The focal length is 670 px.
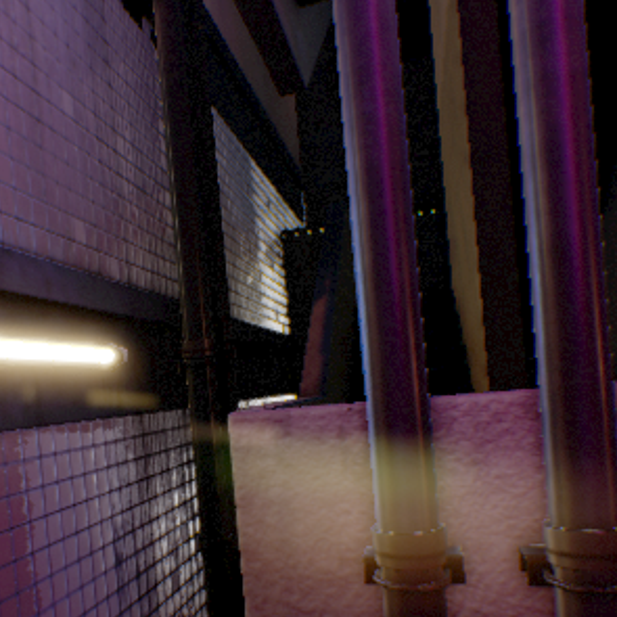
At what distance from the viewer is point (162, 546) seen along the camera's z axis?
4.15 m

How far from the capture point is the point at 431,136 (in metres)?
12.5

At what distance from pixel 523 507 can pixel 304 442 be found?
0.84 m

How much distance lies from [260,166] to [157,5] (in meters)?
4.19

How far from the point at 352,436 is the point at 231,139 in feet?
17.9

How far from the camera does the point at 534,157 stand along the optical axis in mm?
2357

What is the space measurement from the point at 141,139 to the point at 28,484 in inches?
111

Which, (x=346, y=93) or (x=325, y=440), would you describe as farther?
(x=325, y=440)

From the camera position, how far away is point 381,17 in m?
2.46

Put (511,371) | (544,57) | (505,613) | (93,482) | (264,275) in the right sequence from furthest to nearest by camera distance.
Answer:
(264,275) → (511,371) → (93,482) → (505,613) → (544,57)

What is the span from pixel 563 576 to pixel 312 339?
4011 mm

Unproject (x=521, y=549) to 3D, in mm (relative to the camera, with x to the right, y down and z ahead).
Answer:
(737, 874, 2483)

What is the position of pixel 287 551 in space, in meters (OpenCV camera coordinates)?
(-0.09, 1.02, 2.73)

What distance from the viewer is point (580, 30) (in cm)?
239

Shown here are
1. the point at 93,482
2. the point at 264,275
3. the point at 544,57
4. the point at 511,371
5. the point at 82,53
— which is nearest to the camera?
the point at 544,57

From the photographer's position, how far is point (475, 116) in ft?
18.2

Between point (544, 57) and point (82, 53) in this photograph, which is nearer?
point (544, 57)

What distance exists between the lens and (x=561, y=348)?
2264mm

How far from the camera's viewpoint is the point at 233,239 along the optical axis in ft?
23.4

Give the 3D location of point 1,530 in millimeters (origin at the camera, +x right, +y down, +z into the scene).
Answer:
(-1263, 912, 2475)

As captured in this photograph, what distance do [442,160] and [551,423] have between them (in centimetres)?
688

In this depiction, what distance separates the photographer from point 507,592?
2.60 metres
